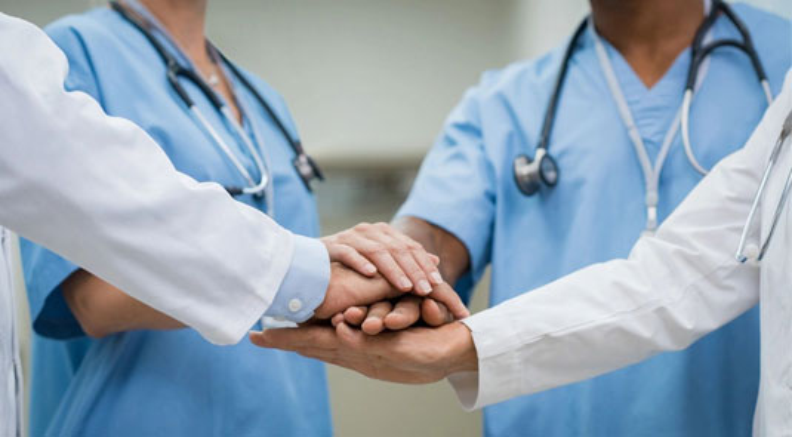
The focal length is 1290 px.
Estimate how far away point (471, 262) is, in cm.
144.3
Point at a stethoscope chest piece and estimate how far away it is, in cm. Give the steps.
Location: (535, 172)
Endpoints: (515, 181), (555, 163)
Apparent span = sqrt((555 - 515)**2 + (181 - 163)**2) = 44 px
Real span ~ 4.7 cm
Distance from the camera = focal length * real span / apparent span = 1290 * 4.7 / 44 = 137.8 cm
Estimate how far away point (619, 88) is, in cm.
142.7
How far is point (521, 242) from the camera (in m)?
1.412
